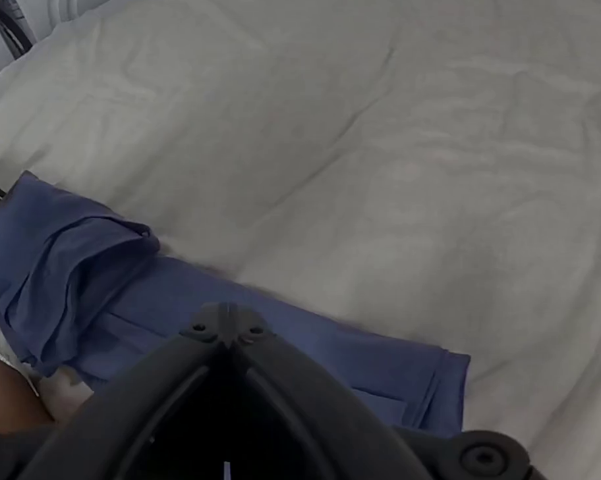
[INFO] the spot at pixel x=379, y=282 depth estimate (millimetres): 263
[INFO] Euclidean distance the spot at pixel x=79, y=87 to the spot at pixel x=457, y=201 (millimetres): 607
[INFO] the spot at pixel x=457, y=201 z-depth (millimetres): 288
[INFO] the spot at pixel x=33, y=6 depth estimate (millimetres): 805
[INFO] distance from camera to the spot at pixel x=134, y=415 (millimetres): 61
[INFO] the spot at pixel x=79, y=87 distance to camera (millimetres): 528
